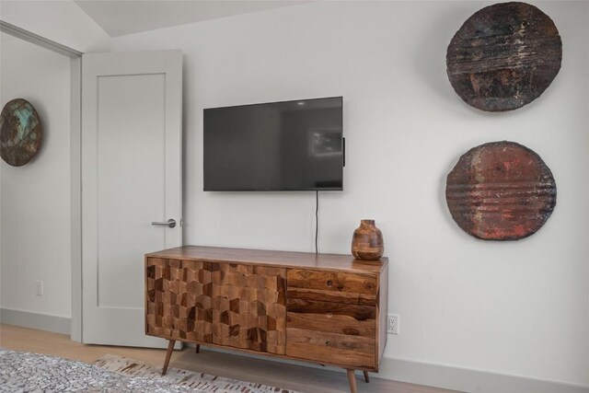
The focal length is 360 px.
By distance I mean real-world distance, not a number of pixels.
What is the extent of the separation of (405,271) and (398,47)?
1.37m

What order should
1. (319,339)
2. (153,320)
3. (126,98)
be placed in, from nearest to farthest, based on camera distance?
(319,339)
(153,320)
(126,98)

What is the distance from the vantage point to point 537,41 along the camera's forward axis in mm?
1870

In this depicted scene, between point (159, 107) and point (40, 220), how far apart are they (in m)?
1.54

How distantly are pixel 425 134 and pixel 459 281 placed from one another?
874 millimetres

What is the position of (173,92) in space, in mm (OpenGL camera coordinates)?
(-867, 745, -2588)

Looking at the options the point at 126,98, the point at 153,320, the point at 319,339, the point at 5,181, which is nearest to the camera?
the point at 319,339

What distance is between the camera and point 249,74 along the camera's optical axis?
253 cm

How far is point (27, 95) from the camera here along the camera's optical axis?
10.2ft

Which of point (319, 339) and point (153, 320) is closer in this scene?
point (319, 339)

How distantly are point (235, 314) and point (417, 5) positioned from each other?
82.6 inches

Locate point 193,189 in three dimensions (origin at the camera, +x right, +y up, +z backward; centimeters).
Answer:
(-75, 5, -269)

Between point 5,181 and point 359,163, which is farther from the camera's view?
point 5,181

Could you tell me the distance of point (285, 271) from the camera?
6.38 ft

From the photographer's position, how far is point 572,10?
6.18ft

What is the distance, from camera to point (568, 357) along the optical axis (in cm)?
190

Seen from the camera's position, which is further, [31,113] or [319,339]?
[31,113]

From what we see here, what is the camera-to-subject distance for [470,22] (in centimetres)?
200

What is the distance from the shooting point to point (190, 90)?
8.84ft

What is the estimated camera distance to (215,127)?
8.16 feet

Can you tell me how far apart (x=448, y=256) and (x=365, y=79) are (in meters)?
1.18

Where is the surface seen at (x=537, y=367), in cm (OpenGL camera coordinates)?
(131, -92, -195)

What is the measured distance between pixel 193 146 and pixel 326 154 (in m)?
1.07
